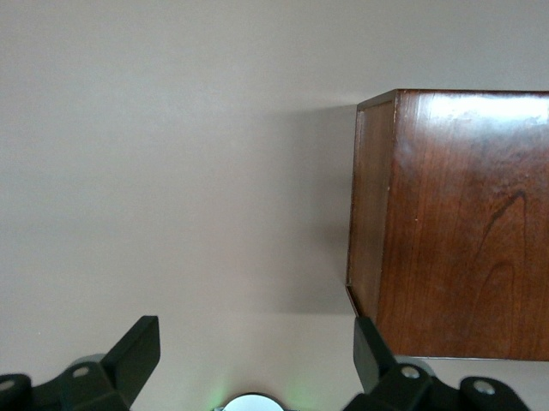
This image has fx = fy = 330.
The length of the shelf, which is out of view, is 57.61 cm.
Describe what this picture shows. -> A glossy brown wooden box-like object sits against a plain pale surface, with two black gripper fingers and part of a round white object at the bottom edge.
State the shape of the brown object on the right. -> It is boxy, with flat sides and straight edges.
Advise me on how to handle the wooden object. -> Grip it gently and firmly so that its polished finish doesn't get scratched.
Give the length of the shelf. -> 57.61 cm
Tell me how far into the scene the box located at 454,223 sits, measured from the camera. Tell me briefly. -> Maybe 40.3 cm.
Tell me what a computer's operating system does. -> It manages the computer's hardware and lets other programs run.
